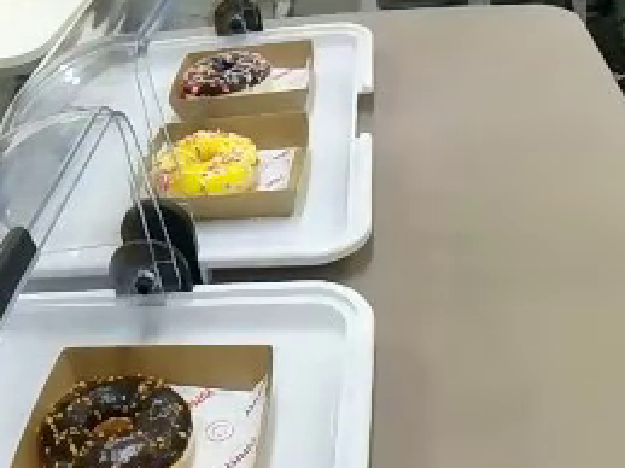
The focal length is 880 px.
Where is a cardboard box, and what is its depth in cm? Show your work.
Pixel: (225, 367)
Edge pixels: (24, 433), (261, 439)
Apparent size = √((261 − 24)² + (439 − 433)²) = 237 px
Physical size ≈ 14.3 cm
Depth = focal length × physical size / apparent size = 880 × 14.3 / 237 = 53.1 cm
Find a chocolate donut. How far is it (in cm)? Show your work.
Pixel: (230, 71)
Edge pixels: (187, 73), (269, 73)
Apparent size = 269 − 187 = 82 px
Physical size ≈ 8.3 cm
Depth = focal length × physical size / apparent size = 880 × 8.3 / 82 = 89.1 cm
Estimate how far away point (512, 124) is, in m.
0.78
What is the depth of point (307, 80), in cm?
86.1
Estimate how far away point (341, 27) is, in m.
0.95
